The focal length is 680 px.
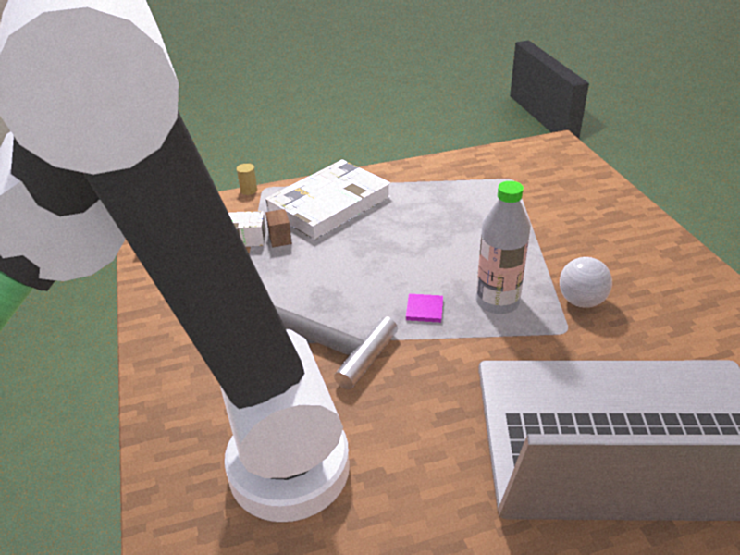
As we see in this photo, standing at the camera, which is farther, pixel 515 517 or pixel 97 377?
pixel 97 377

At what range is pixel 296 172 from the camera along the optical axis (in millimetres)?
2517

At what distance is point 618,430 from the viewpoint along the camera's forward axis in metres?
0.738

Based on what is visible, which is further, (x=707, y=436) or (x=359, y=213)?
(x=359, y=213)

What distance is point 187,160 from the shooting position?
1.502ft

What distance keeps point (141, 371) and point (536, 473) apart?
1.669 feet

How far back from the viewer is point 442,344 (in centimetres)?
86.8

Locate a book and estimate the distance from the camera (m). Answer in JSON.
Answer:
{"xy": [329, 198], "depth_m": 1.097}

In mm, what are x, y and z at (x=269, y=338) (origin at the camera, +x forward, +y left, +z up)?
(568, 84, -50)

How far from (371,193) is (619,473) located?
65.2 centimetres

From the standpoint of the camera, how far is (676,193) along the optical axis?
7.638ft

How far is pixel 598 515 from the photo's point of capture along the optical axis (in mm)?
659

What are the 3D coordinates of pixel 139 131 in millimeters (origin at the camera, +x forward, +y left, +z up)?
(404, 137, 86)

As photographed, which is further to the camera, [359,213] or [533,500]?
[359,213]

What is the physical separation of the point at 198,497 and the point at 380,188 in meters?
0.589

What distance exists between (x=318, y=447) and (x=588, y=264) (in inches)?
17.57

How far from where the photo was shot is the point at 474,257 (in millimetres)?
1008

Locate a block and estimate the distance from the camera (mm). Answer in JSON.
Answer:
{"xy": [278, 228], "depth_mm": 1023}

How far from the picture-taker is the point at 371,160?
257.1 centimetres

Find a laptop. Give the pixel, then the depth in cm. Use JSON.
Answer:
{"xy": [613, 461], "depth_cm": 53.9}

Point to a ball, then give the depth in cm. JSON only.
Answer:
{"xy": [585, 282], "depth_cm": 87.2}
